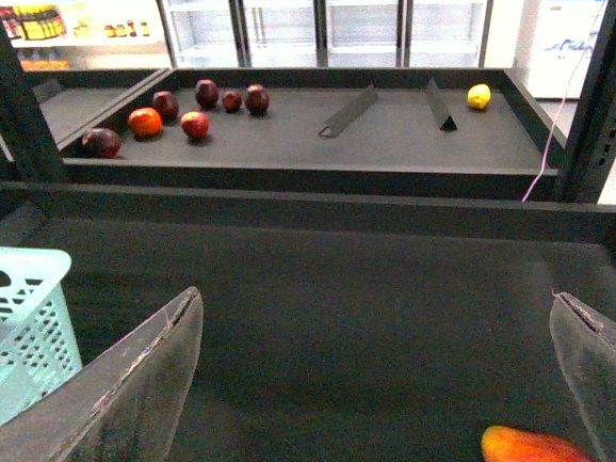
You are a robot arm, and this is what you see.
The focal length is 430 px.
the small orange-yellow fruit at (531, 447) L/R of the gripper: right
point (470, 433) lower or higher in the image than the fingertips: lower
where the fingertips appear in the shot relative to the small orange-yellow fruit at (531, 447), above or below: above
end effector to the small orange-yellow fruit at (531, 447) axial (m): 0.176
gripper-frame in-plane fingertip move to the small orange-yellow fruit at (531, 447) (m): 0.187 right and 0.356 down
